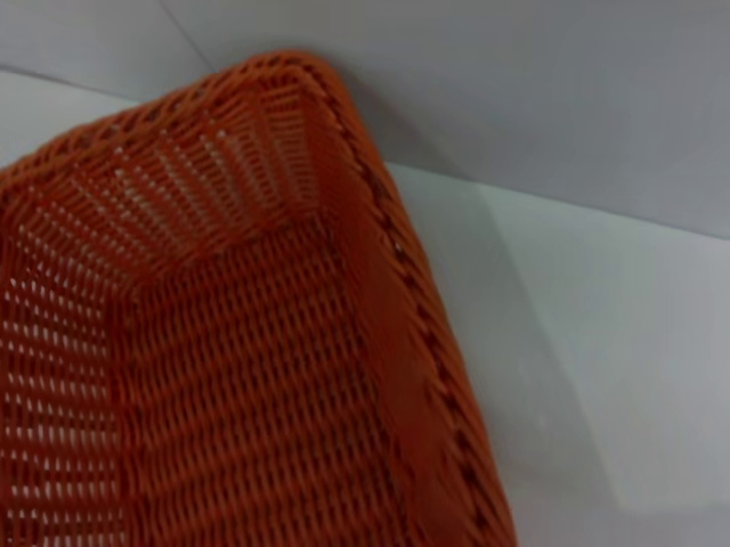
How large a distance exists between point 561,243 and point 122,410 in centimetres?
25.9

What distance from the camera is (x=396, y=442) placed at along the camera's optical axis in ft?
1.106

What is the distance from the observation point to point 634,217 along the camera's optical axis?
0.345 meters

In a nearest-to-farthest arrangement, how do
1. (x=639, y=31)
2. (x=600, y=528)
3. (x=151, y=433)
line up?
(x=639, y=31), (x=600, y=528), (x=151, y=433)

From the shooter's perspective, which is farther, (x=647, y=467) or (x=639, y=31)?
(x=647, y=467)

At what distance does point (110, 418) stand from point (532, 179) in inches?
10.43

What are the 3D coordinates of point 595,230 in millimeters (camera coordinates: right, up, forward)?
(114, 23, 355)

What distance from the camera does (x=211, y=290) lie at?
1.350ft

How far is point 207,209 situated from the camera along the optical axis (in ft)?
1.288

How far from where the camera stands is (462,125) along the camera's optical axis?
33.0cm

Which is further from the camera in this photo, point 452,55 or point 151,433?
point 151,433

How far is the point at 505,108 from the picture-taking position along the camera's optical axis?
0.992ft

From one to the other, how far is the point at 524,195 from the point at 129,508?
0.268 metres

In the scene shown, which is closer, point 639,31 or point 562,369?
point 639,31

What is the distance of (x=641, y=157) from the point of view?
0.967 feet

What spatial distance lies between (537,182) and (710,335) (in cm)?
10.8

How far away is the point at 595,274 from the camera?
34.6cm

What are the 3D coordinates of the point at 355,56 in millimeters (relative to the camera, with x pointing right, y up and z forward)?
(-8, 99, 314)

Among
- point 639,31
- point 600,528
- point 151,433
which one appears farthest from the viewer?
point 151,433

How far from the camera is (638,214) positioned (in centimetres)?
34.0

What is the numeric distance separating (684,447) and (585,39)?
0.179 metres

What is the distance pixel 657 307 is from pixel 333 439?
0.171 meters

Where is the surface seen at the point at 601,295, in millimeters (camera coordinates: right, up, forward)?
(112, -10, 340)
